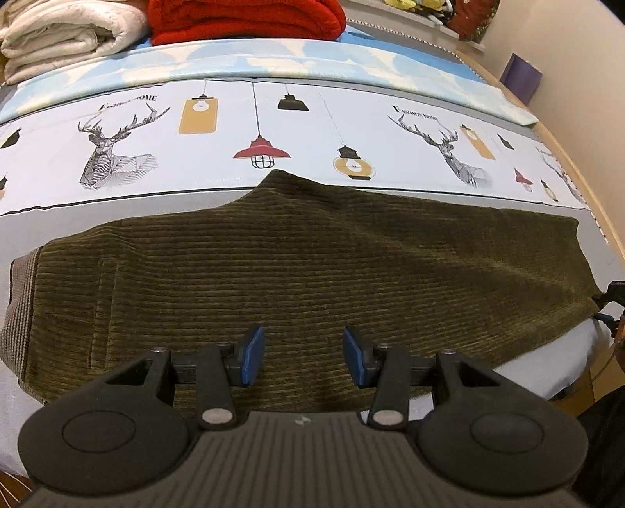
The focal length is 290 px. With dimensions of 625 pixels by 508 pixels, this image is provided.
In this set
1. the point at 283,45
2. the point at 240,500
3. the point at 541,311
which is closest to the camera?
the point at 240,500

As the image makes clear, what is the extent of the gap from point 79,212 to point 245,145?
252mm

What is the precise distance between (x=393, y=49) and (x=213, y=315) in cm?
107.5

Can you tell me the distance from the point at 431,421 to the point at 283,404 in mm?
184

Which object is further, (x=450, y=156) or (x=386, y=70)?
(x=386, y=70)

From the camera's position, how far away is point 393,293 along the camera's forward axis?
0.924 ft

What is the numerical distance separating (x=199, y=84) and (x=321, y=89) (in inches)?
9.99

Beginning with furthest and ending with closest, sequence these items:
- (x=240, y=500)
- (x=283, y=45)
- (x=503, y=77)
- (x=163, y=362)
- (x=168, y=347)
(x=503, y=77) > (x=283, y=45) > (x=168, y=347) > (x=163, y=362) > (x=240, y=500)

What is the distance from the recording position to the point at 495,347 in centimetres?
26.6

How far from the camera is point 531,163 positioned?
0.609 m

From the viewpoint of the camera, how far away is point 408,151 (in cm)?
46.4

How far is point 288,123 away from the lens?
1.437 ft

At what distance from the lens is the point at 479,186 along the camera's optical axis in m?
0.462

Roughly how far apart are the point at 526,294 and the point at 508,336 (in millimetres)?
93

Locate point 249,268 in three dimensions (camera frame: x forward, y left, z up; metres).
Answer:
(0.271, 0.053, -0.007)

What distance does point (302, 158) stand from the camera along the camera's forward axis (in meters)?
0.397

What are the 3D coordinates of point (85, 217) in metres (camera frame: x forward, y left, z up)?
(0.279, 0.273, 0.053)

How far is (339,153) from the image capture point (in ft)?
1.375

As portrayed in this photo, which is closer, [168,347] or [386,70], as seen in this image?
[168,347]

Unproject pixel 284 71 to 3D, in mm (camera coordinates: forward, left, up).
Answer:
(533, 46, 414)

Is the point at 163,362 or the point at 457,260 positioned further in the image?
the point at 457,260

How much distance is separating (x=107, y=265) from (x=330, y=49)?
78.6cm

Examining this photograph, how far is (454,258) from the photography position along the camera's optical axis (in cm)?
31.3
